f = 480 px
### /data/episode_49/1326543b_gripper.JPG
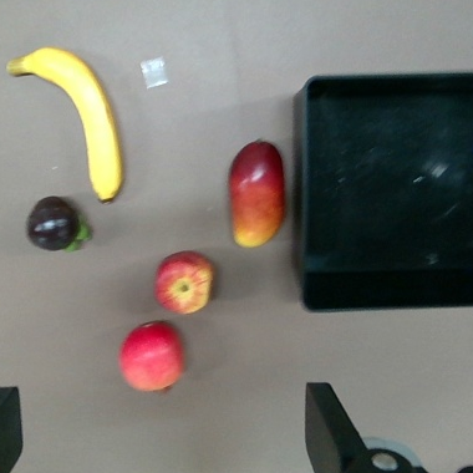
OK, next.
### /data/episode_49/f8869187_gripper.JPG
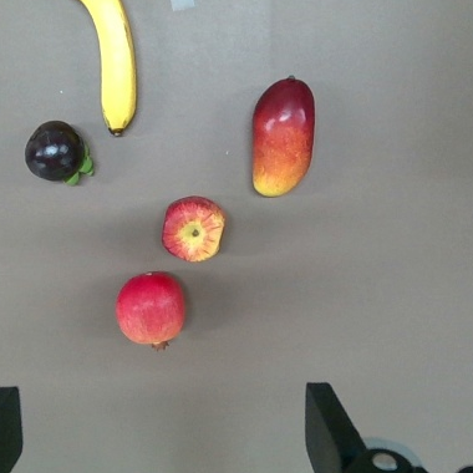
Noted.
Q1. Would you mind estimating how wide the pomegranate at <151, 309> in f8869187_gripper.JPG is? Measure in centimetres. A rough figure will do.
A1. 8 cm

